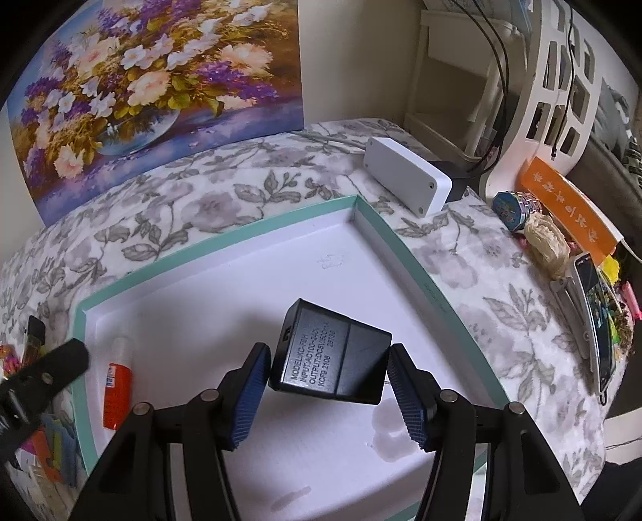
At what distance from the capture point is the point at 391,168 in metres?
0.253

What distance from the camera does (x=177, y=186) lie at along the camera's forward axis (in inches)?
10.73

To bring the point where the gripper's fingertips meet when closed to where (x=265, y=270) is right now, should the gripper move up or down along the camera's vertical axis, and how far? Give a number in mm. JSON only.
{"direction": "up", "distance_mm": 46}

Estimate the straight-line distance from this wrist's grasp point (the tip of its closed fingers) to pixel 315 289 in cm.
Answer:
7.0

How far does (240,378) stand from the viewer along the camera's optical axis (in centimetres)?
8.4

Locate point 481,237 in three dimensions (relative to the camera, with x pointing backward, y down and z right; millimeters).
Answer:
(-239, -52, 179)

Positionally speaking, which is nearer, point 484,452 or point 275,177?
point 484,452

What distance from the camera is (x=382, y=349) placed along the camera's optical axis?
0.112 meters

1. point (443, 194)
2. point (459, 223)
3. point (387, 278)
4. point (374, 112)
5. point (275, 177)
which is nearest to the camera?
point (387, 278)

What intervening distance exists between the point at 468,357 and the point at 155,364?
0.231 metres

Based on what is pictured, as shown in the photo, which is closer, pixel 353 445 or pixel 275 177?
pixel 353 445

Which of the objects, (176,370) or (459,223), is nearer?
(176,370)

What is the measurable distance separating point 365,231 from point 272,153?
199 millimetres

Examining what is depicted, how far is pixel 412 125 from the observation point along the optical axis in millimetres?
438

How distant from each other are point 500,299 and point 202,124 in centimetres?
46.0

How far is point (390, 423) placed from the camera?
0.137m

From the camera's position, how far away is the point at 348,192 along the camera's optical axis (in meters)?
0.263

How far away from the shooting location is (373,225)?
20.9cm

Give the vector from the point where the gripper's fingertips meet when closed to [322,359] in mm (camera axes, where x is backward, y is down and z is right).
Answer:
(29, -4, -2)

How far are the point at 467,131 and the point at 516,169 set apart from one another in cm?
36.1

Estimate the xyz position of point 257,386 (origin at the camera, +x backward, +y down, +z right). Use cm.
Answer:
(-9.0, 4.2, -2.7)

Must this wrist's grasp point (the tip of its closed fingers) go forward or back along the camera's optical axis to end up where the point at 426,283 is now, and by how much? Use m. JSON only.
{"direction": "forward", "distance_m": 0.042}

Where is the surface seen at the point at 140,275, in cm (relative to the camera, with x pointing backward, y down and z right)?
(-16.5, -0.6, -15.5)

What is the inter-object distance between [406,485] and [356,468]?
3.7 centimetres

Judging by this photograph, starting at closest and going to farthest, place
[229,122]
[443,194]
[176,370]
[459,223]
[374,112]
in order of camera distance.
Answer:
1. [176,370]
2. [443,194]
3. [459,223]
4. [229,122]
5. [374,112]

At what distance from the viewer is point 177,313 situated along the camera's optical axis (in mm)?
174

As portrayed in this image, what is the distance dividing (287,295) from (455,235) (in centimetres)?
18.7
